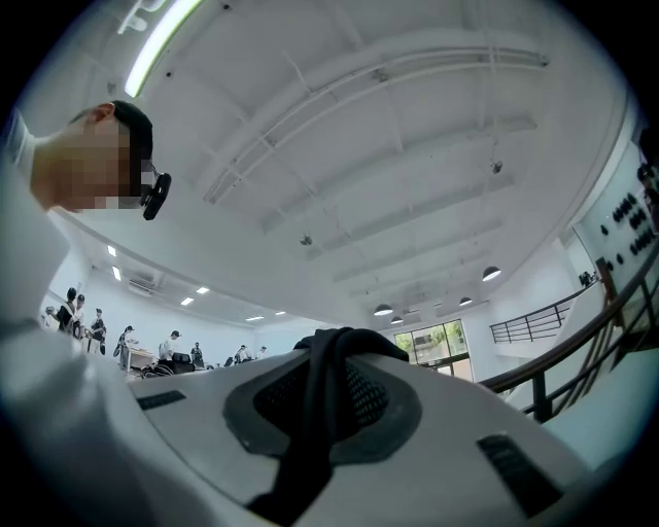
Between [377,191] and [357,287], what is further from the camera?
[357,287]

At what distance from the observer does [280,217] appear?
2.845 m

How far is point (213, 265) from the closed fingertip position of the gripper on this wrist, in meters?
2.537

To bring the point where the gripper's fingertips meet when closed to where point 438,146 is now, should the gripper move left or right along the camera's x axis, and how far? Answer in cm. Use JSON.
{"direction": "right", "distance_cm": 162.1}

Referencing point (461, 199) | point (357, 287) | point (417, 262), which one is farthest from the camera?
point (357, 287)

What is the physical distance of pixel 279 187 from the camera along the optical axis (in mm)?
2296

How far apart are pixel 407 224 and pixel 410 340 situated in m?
5.572

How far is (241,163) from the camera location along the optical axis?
1.643 meters

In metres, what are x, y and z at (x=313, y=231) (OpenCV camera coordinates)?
(-0.328, -0.820, 3.314)

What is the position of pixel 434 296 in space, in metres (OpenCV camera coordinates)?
(4.553, 1.213, 5.957)

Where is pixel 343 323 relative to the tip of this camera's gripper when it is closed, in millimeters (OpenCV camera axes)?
(519, 1855, 5139)

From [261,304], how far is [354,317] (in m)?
4.466

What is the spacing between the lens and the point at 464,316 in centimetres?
533.5

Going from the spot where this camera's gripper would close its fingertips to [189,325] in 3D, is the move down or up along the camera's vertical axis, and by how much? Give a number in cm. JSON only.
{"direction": "down", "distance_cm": 225.8}

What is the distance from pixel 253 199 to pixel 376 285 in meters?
4.698

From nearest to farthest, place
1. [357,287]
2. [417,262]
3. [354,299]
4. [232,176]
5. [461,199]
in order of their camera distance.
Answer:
[232,176] → [461,199] → [417,262] → [357,287] → [354,299]

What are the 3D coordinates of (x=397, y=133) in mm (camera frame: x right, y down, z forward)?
(935, -1833, 1611)

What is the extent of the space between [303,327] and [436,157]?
6.745m

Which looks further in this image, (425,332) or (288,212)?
(425,332)

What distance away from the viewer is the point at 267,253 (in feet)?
9.969

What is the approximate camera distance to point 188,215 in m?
1.747

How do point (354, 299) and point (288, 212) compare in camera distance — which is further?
point (354, 299)

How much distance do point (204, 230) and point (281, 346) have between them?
5.841m

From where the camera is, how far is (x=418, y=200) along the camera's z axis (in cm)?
271.0

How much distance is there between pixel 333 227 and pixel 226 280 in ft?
7.522

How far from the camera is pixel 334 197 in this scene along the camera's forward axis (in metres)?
2.556

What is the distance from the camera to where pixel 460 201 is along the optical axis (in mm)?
2527
